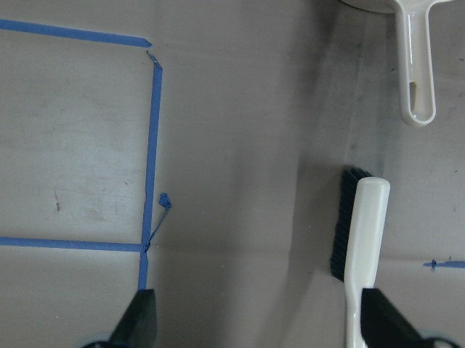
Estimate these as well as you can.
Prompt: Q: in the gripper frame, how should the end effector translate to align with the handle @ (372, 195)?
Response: 14 cm to the right and 1 cm up

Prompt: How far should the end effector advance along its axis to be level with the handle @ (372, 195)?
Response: ~22 cm

